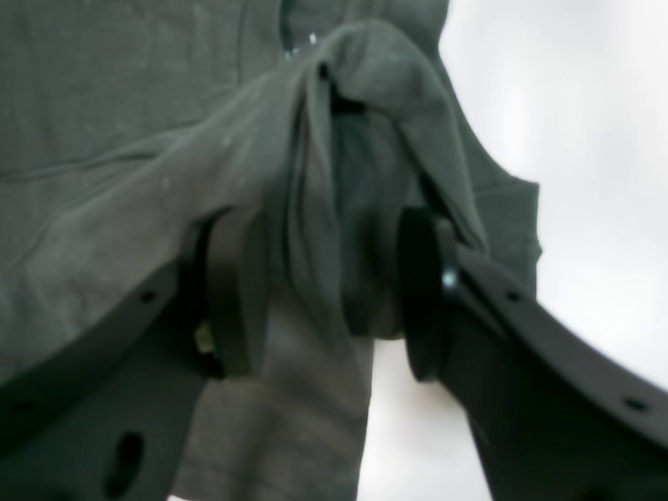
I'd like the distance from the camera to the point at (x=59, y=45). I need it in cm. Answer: approx. 17.5 cm
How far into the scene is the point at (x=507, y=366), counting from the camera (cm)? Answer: approx. 7.1 cm
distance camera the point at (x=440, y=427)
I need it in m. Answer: approx. 0.155 m
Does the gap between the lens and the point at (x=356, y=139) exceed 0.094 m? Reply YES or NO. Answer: YES
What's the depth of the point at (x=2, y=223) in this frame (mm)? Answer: approx. 165 mm
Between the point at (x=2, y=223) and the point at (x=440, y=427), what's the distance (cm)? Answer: approx. 19.1 cm
